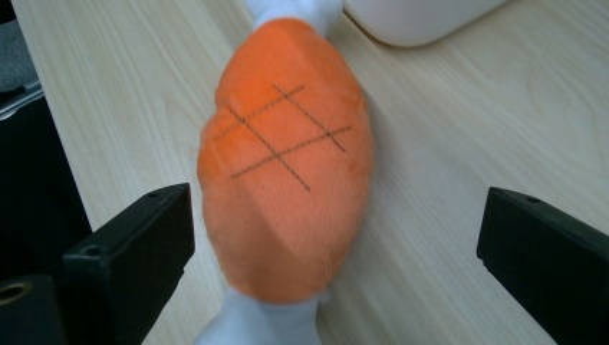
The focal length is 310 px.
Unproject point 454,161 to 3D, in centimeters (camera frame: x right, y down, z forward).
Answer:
(7.7, -0.5, 16.0)

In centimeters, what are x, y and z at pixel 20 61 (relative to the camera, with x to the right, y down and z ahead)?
(-97.0, -38.0, 106.4)

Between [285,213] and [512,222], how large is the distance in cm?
7.0

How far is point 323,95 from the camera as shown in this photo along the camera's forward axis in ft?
0.411

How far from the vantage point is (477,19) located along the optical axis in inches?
7.32

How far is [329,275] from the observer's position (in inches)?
4.70

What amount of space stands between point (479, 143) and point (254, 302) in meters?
0.134

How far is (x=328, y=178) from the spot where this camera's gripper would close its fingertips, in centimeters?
0.7

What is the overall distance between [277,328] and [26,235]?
25.2 centimetres

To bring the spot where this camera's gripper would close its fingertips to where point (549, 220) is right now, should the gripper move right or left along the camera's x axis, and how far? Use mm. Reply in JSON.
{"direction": "right", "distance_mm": 47}

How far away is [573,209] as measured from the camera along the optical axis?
14.6 cm

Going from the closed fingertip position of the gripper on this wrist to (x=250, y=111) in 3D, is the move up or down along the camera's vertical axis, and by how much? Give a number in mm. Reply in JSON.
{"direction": "up", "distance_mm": 31}

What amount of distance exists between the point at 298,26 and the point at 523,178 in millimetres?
132

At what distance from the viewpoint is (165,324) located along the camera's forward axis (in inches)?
5.93

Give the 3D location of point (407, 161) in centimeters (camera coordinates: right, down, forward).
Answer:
(5.4, -0.5, 16.3)

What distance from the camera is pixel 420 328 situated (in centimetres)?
13.8

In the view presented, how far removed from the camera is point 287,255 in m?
0.114

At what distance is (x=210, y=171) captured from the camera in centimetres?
12.6

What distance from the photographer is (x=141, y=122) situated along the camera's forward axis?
18.9 cm

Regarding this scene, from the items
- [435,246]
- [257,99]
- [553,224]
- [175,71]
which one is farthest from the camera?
[175,71]

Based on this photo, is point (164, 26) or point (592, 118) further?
point (164, 26)

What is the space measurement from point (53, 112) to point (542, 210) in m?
0.256

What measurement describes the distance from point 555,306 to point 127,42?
0.840 feet

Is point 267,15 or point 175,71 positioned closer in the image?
point 267,15

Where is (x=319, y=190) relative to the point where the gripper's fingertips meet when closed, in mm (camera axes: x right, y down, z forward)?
(-3, 0, 4)

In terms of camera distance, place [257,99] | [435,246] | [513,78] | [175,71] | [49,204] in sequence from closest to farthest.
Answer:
1. [257,99]
2. [435,246]
3. [513,78]
4. [175,71]
5. [49,204]

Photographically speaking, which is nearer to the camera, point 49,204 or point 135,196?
point 135,196
